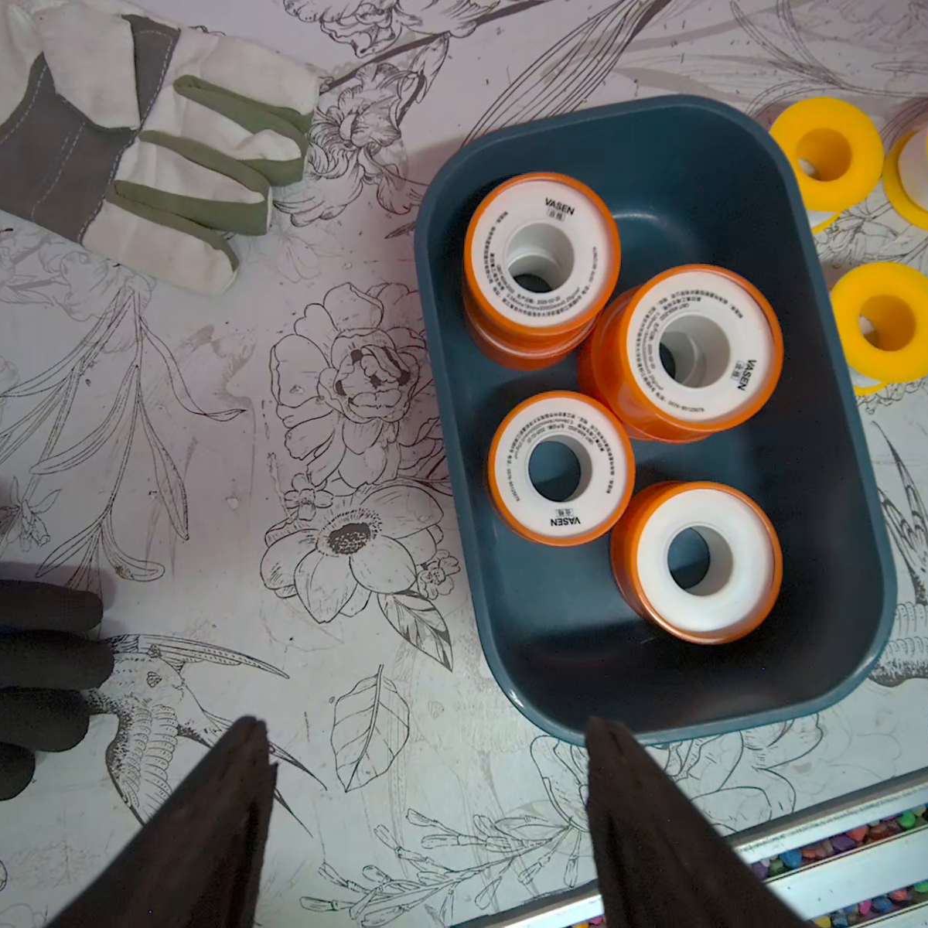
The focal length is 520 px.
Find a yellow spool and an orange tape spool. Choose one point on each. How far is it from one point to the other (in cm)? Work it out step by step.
Yellow spool: at (886, 295), depth ≈ 25.9 cm
Orange tape spool: at (711, 613), depth ≈ 24.0 cm
Offset across the image ≈ 17.3 cm
Depth offset = 25.9 - 24.0 = 1.9 cm
Straight-line distance = √(offset across the image² + depth offset²) = √(17.3² + 1.9²) = 17.4 cm
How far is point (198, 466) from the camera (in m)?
0.289
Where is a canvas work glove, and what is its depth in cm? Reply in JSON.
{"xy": [124, 127], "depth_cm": 30.0}
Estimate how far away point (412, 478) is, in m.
0.284
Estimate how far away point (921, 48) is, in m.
0.297
